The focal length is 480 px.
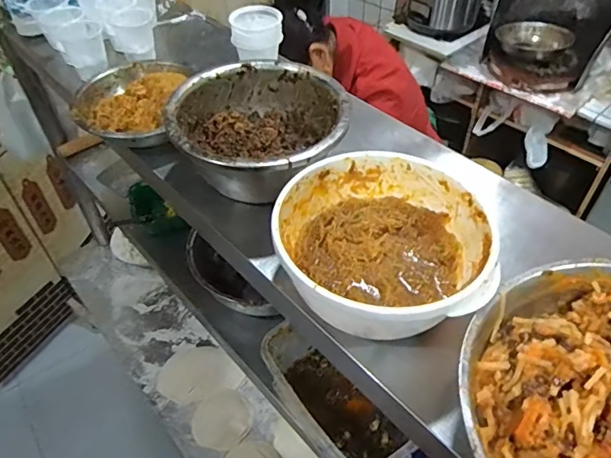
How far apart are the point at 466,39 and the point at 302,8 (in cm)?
108.3

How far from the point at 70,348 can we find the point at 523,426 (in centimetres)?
136.3

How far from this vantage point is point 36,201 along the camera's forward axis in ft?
4.03

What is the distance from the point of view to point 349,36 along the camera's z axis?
1.00m

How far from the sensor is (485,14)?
1821mm

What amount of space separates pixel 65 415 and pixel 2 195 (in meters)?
0.64

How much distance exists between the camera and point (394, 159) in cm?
44.7

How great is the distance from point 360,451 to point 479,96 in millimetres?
1516

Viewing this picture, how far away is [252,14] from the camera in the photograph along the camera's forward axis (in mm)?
607

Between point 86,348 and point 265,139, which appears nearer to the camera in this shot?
point 265,139

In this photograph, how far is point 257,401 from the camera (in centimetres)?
86.9

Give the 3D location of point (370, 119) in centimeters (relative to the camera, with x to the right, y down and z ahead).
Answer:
(7.9, -13.3, 58.4)

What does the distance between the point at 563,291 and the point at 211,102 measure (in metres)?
0.40

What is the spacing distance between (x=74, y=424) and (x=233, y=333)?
37.06 inches

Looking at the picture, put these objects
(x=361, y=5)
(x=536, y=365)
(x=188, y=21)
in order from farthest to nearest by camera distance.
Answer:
(x=361, y=5) > (x=188, y=21) > (x=536, y=365)

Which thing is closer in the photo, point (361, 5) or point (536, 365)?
point (536, 365)

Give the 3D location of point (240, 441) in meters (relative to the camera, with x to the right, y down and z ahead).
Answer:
(-0.109, 0.356, 0.809)

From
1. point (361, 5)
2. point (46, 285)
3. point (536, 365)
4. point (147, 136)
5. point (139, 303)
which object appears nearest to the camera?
point (536, 365)

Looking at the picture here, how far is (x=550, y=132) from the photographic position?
1652mm

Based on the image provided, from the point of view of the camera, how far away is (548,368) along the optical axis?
0.33 metres

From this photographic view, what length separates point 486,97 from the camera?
175.9cm

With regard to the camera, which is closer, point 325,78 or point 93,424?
point 325,78

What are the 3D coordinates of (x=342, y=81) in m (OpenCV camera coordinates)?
(0.077, -0.307, 1.006)
